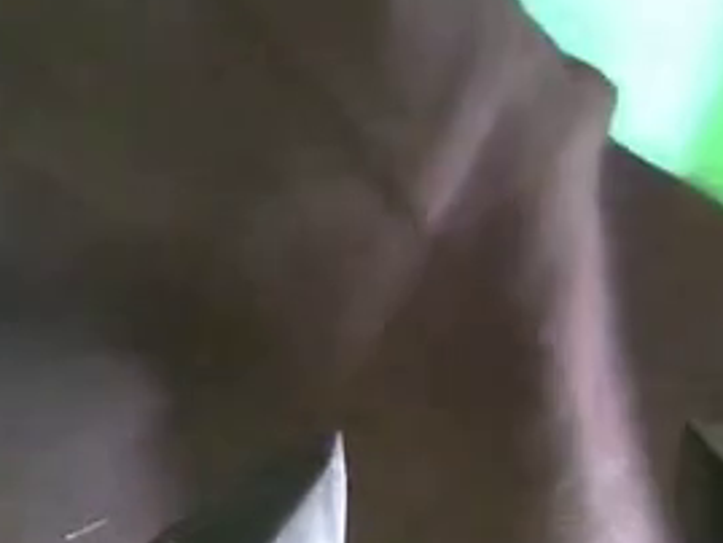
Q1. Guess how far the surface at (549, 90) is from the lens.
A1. About 12.8cm.

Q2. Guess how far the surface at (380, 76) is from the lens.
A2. About 12.0cm.

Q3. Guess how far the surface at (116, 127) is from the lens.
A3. About 11.4cm.

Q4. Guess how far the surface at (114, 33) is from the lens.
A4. About 11.0cm.

